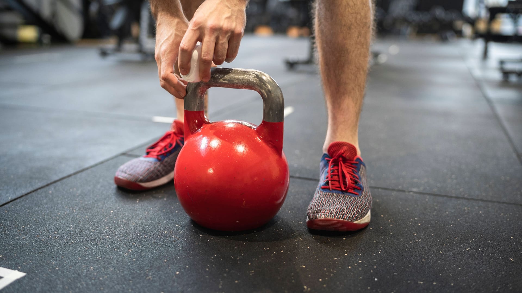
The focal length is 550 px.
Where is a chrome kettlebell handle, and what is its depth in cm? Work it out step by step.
Pixel: (239, 83)
Endpoints: (188, 84), (282, 95)
Apparent size = sqrt((282 - 188)**2 + (95 - 84)**2) = 95 px
True size ~ 16.0 cm
Distance = focal length * true size / apparent size = 550 * 16.0 / 95 = 92.6 cm
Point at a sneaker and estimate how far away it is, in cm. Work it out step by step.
Pixel: (341, 191)
Endpoints: (336, 230), (346, 142)
Apparent size = sqrt((346 - 336)**2 + (230 - 142)**2) = 89 px
True size ~ 17.0 cm
Distance = focal length * true size / apparent size = 550 * 17.0 / 89 = 105.1 cm
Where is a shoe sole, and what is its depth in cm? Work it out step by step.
Pixel: (338, 223)
Endpoints: (306, 225), (369, 222)
Apparent size = sqrt((369 - 306)**2 + (225 - 222)**2) = 63 px
True size ~ 11.3 cm
Distance = focal length * true size / apparent size = 550 * 11.3 / 63 = 98.7 cm
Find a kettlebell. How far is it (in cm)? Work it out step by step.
Pixel: (232, 158)
Endpoints: (227, 230), (239, 69)
Apparent size = sqrt((239 - 227)**2 + (230 - 69)**2) = 161 px
True size ~ 27.5 cm
Distance = focal length * true size / apparent size = 550 * 27.5 / 161 = 93.9 cm
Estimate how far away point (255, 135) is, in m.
0.944
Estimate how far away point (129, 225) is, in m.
1.007
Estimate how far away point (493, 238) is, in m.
0.990
